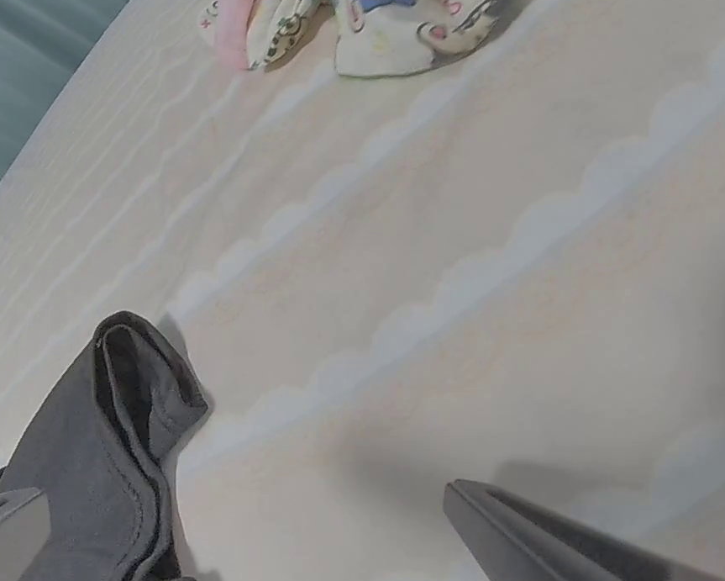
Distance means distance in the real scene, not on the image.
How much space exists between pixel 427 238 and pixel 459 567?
0.103 meters

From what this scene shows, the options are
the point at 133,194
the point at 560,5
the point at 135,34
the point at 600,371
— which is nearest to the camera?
the point at 600,371

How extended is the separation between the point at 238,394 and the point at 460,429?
0.310 ft

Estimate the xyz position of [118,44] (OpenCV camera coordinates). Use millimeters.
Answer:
(-443, -481, 674)

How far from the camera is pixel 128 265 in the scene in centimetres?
27.5

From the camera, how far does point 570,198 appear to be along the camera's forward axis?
13.3cm

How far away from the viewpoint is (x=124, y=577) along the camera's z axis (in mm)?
157

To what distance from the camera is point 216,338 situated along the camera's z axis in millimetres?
196

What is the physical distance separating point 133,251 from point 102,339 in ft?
0.339

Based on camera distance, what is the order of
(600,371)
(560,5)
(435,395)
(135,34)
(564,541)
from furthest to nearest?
(135,34), (560,5), (435,395), (600,371), (564,541)

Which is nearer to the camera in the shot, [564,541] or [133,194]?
[564,541]

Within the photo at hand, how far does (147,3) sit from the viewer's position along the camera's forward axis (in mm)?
671

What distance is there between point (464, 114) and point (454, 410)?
0.356 ft

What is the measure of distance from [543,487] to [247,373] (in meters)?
0.119

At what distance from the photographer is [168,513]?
0.168 meters

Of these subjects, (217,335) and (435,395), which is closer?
(435,395)

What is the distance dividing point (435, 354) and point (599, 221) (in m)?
0.063

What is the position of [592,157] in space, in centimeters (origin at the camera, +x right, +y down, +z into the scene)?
(7.4, -4.0, 13.3)

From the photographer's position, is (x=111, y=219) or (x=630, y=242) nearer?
(x=630, y=242)

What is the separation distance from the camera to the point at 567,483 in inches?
4.18

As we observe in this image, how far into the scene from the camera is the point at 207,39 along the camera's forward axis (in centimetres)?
31.3

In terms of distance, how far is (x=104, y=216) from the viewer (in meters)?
0.340

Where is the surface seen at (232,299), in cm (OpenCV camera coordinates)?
(-6.1, 0.5, 20.1)
